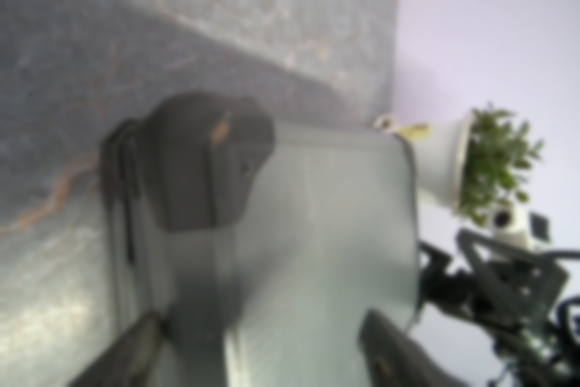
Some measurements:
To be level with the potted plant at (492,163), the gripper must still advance 252 mm.
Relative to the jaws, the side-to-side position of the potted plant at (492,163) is 335 mm right.
